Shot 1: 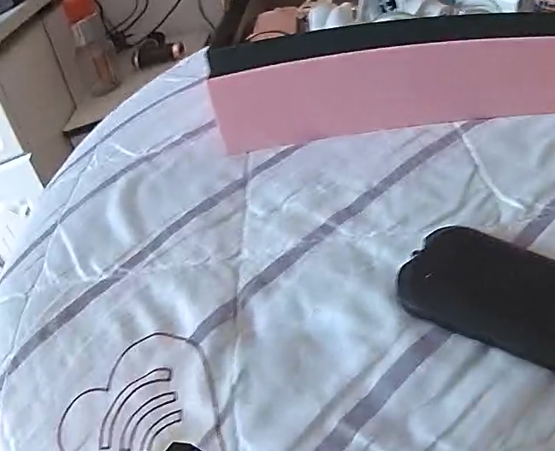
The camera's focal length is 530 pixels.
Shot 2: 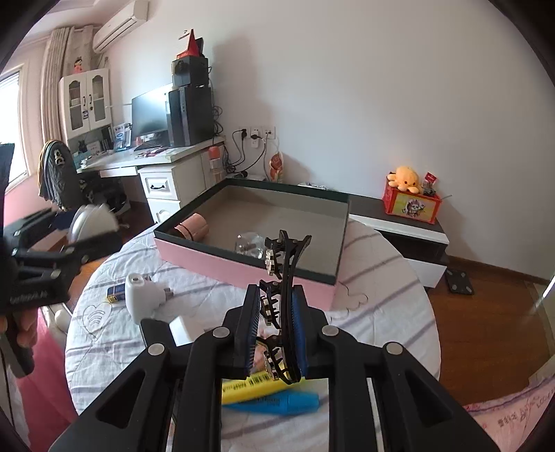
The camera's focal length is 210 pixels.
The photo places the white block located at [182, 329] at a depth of 19 cm.
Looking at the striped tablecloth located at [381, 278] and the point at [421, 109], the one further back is the point at [421, 109].
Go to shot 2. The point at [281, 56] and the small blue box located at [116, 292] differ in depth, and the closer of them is the small blue box located at [116, 292].
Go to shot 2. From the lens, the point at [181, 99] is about 95 cm away.
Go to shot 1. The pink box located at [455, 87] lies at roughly 25 cm from the camera.
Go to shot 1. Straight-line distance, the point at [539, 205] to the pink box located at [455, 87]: 8 cm.
